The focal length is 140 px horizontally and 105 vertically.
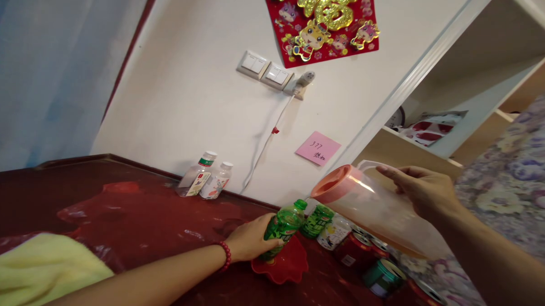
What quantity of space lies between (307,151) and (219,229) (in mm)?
442

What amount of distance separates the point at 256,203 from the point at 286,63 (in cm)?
68.1

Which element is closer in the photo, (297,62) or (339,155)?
(297,62)

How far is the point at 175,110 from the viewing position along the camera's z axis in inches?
19.36

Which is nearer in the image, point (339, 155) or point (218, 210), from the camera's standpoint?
point (218, 210)

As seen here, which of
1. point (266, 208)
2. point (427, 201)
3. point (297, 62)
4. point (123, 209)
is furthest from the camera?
point (266, 208)

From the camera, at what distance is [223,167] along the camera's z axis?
1.557 ft

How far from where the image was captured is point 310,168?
58.6 cm

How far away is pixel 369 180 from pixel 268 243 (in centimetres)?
26.2

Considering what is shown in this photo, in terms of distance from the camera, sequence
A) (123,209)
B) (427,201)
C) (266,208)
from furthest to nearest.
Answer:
(266,208), (123,209), (427,201)

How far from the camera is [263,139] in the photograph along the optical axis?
539mm

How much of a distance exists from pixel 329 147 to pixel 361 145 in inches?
5.27

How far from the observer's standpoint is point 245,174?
1.868 feet

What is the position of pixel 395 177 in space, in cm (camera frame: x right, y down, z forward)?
(21.0, 5.7, 25.1)

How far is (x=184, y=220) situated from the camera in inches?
14.11

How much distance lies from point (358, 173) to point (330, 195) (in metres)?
0.078

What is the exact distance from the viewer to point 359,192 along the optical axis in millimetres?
249

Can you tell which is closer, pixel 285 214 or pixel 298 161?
pixel 285 214

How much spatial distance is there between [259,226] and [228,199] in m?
0.255

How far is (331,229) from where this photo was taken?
0.467 meters

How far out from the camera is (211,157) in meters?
0.447

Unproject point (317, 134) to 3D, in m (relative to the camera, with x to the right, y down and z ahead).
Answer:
(0.174, -0.096, 0.567)

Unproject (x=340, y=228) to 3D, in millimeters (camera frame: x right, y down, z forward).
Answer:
(215, 318, 455)
